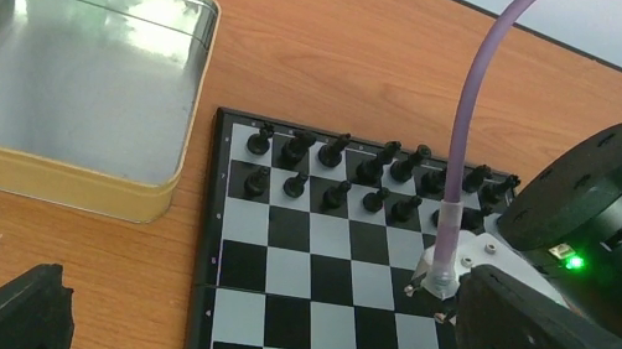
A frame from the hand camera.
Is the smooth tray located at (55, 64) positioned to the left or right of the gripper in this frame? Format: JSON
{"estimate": "left"}
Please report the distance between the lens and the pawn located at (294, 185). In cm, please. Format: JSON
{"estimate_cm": 35.8}
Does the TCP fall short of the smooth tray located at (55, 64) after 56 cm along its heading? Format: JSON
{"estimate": false}
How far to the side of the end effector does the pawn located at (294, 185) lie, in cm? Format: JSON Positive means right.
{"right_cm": 2.2}
